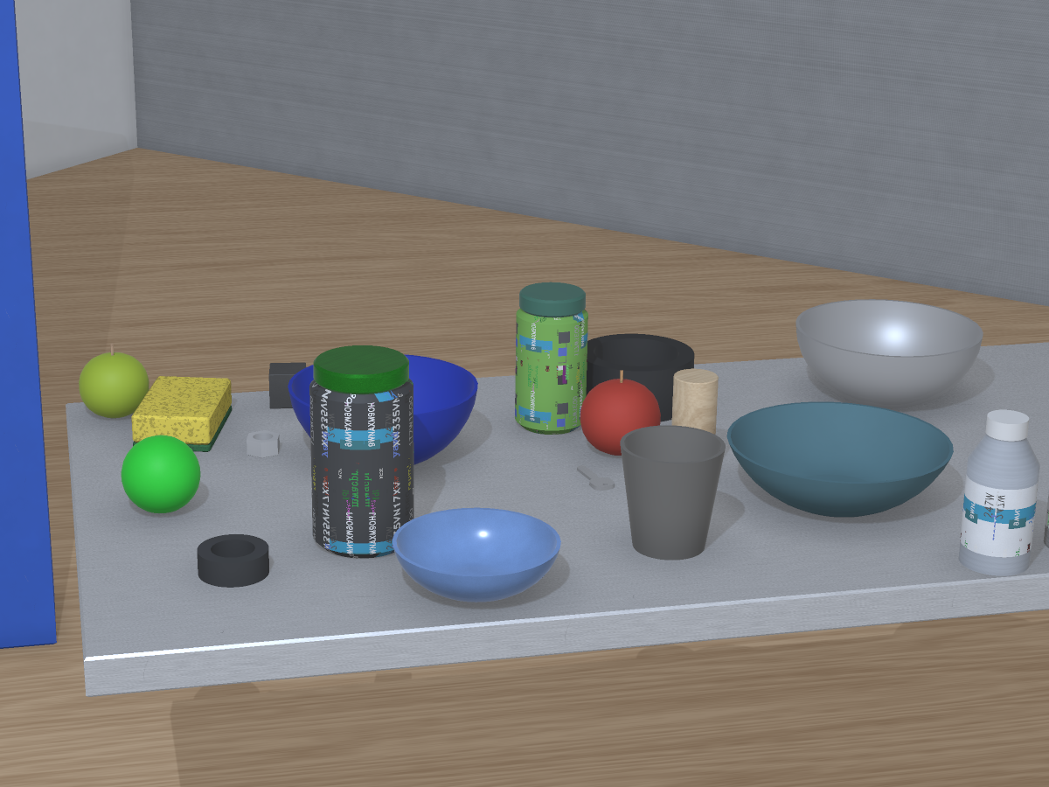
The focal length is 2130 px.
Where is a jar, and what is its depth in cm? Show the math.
Location: (361, 449)
Opposite edges: (361, 345), (362, 558)
Span in the image = sqrt((362 - 361)**2 + (558 - 345)**2) = 213 px
Actual span ~ 15.7 cm
Distance = focal length * actual span / span in the image = 2130 * 15.7 / 213 = 157.0 cm
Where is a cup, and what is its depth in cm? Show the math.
Location: (670, 488)
Opposite edges: (673, 426), (673, 560)
Span in the image = 560 - 426 = 134 px
Actual span ~ 10.5 cm
Distance = focal length * actual span / span in the image = 2130 * 10.5 / 134 = 166.9 cm
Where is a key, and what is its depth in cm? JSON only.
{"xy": [595, 479], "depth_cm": 172.5}
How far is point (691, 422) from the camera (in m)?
1.717
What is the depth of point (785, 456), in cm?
174.8
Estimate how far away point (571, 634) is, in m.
1.502
